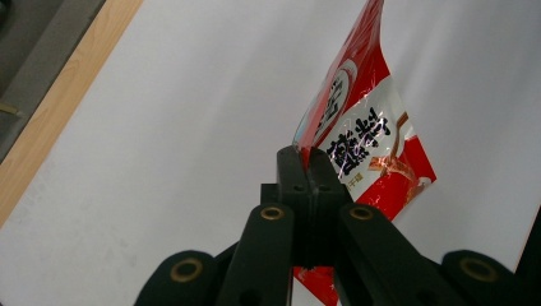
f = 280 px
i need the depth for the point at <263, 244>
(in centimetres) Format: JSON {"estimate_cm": 6.4}
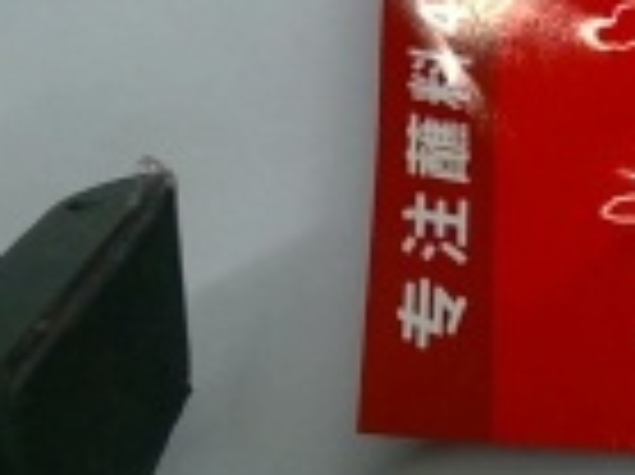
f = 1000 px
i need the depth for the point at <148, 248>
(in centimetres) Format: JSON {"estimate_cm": 8.7}
